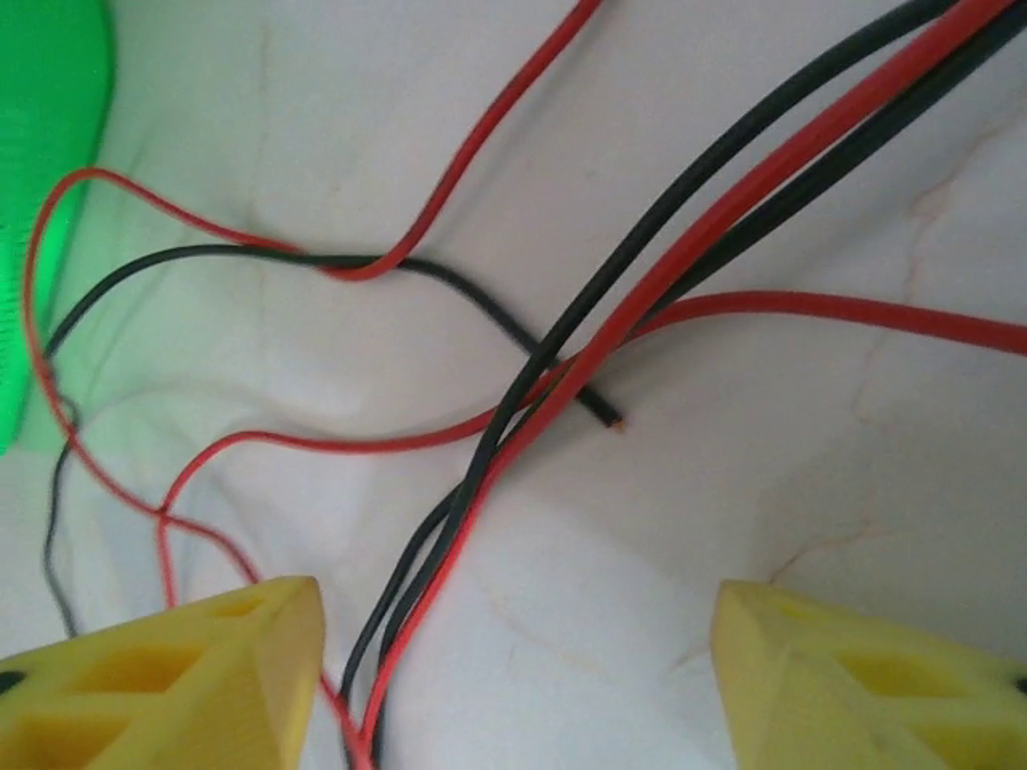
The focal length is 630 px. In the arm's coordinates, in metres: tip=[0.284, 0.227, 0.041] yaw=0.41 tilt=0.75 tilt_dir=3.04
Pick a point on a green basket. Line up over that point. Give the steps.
Green basket: at (55, 40)
Spot straight below the gripper: (619, 552)
Error right in the picture ~ -0.201 m
Error up in the picture ~ 0.132 m
Picture right, in the arm's axes = (cos(yaw), sin(yaw)) = (cos(0.41), sin(0.41)) = (0.917, 0.399)
Picture up, in the arm's axes = (-sin(yaw), cos(yaw)) = (-0.399, 0.917)
Move = error right * picture right + error up * picture up = -0.201 * (0.917, 0.399) + 0.132 * (-0.399, 0.917) = (-0.237, 0.041) m
Target = tip + move = (0.284, 0.227) + (-0.237, 0.041) = (0.047, 0.268) m
Distance to move = sqrt((-0.237)**2 + 0.041**2) = 0.241 m
Lined up already (within 0.02 m)? 0.241 >= 0.02, so no
